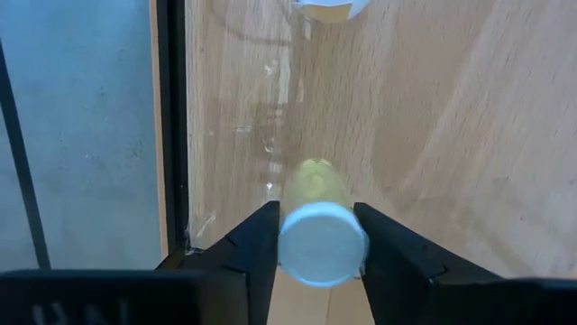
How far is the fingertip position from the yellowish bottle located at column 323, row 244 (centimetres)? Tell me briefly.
The gap is 2.3 cm.
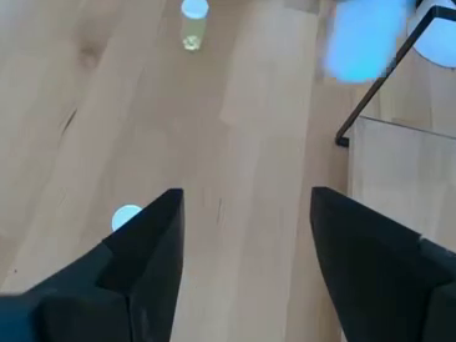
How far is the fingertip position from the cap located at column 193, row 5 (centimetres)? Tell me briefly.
The gap is 34.8 cm.
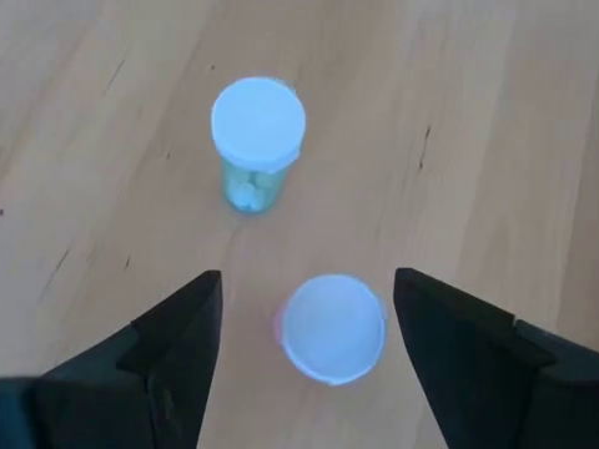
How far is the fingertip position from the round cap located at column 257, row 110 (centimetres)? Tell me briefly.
The gap is 5.2 cm.
